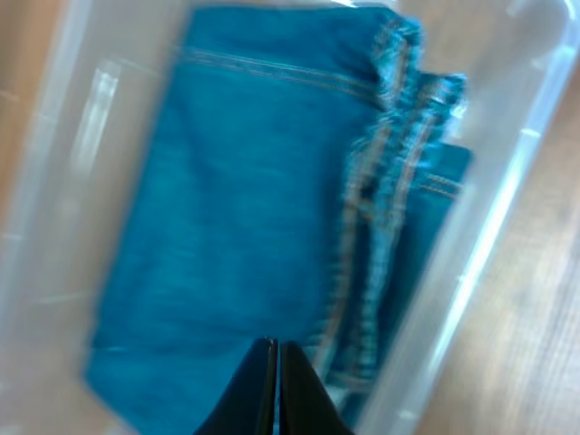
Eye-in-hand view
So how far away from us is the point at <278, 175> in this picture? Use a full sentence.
The camera is separated from the point at <278, 175> by 29.9 centimeters.
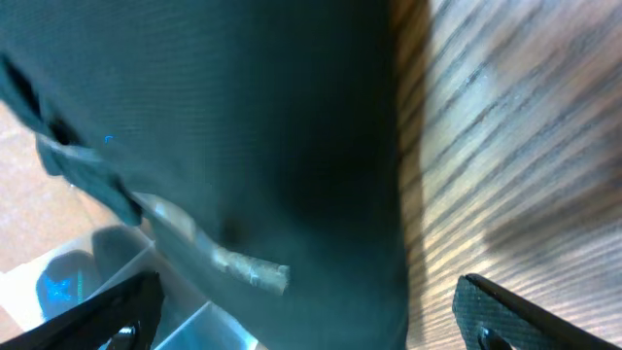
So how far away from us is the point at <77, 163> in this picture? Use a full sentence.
The camera is separated from the point at <77, 163> by 23.4 centimeters.
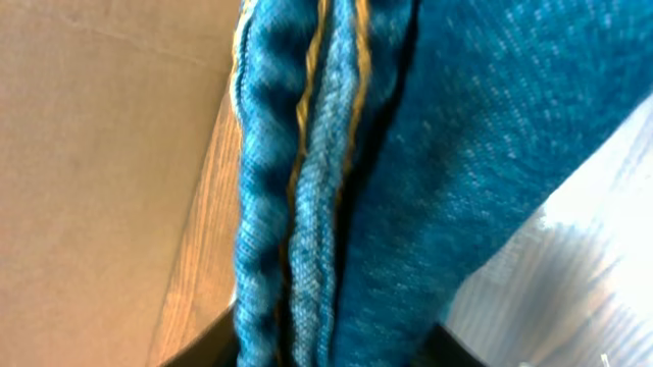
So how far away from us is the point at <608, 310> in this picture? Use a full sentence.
The camera is separated from the point at <608, 310> by 23.3 centimeters.
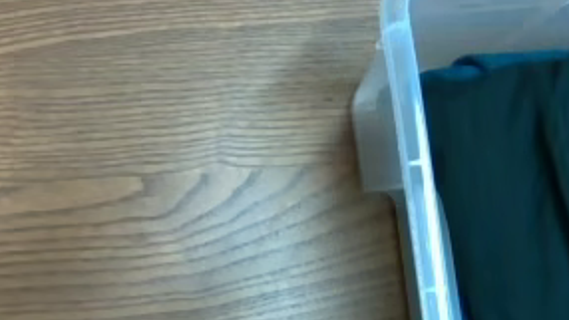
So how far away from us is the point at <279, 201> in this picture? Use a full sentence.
The camera is separated from the point at <279, 201> by 39.3 centimeters.
